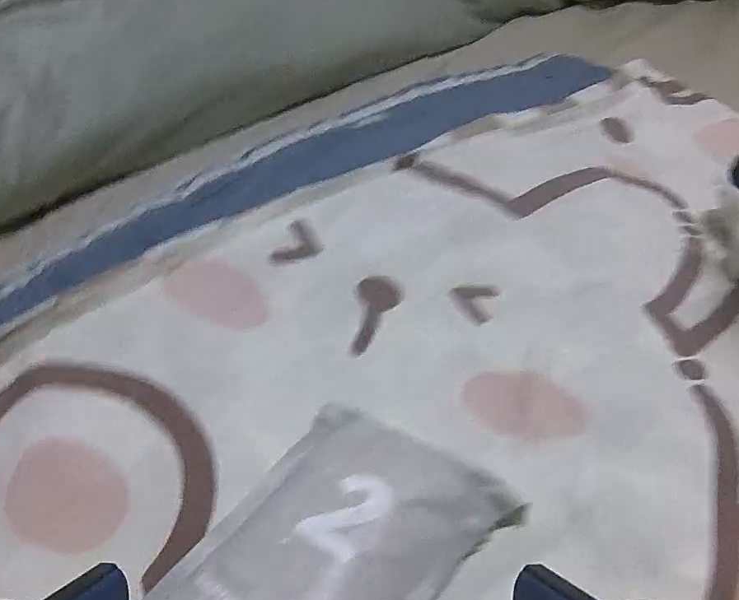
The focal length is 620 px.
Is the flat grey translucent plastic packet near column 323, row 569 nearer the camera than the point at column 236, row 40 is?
yes
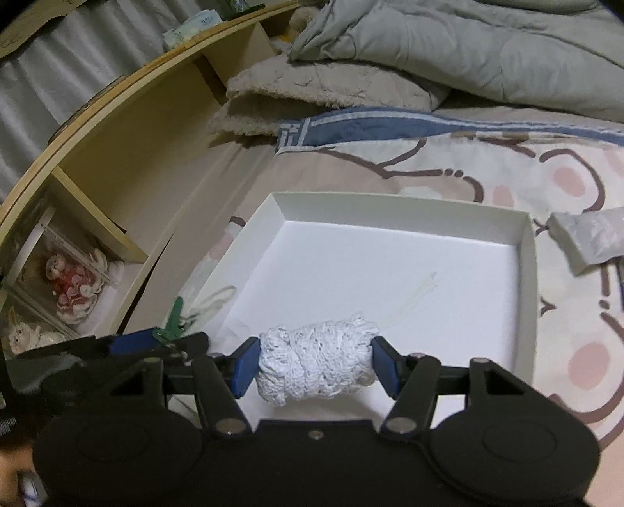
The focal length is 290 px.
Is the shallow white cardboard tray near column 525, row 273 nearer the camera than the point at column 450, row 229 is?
yes
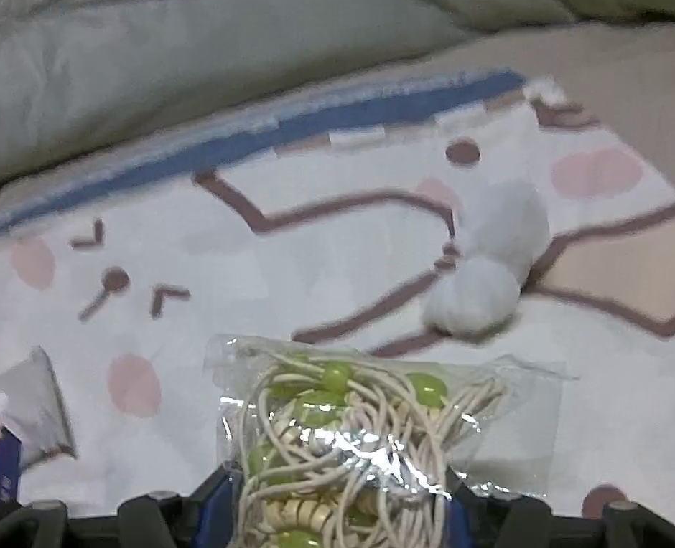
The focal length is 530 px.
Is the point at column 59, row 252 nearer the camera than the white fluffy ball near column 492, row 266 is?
no
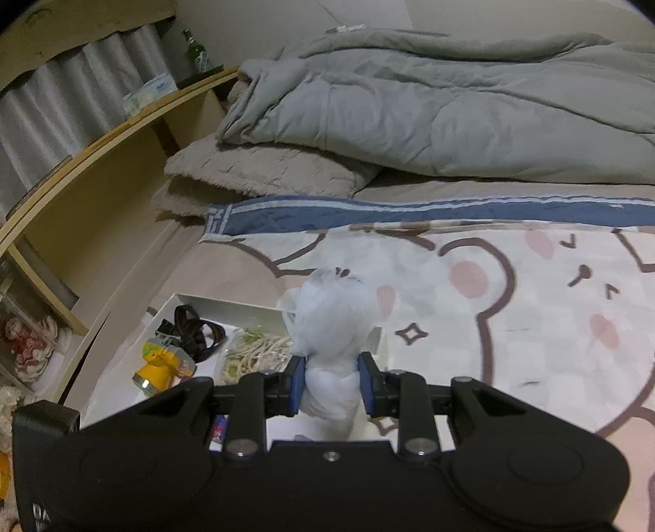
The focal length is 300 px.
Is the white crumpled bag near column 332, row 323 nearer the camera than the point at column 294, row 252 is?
yes
